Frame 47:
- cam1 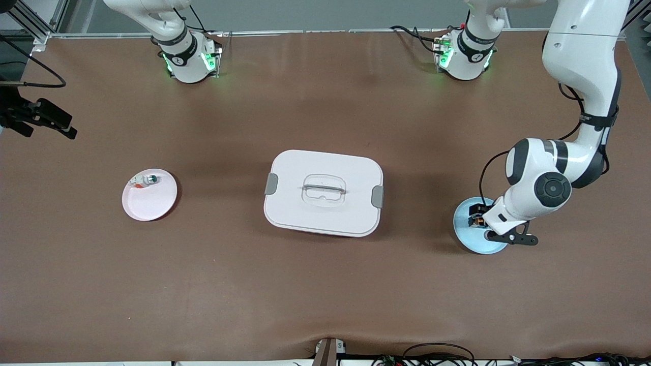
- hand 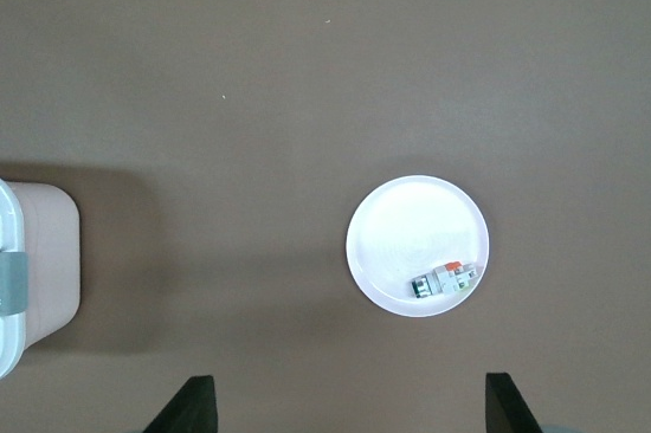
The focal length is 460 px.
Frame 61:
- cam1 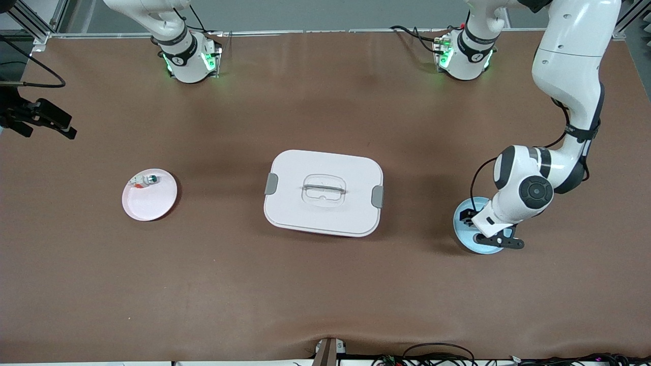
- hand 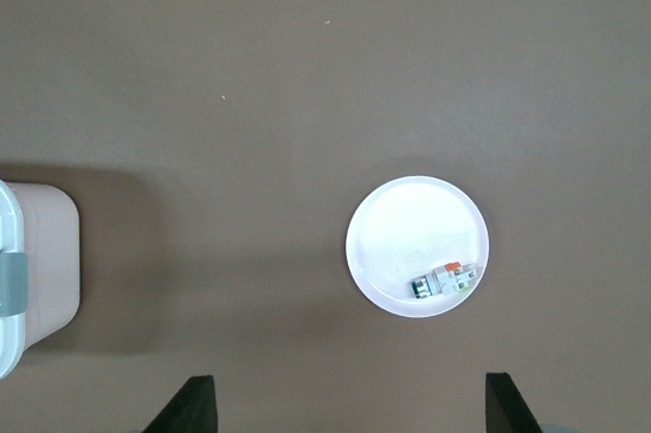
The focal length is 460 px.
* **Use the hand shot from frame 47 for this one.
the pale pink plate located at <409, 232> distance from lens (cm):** 60
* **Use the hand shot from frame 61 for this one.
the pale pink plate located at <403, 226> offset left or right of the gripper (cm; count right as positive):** +4
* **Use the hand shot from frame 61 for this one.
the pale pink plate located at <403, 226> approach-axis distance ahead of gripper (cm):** 44
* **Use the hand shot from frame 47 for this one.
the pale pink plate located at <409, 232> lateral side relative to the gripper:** right
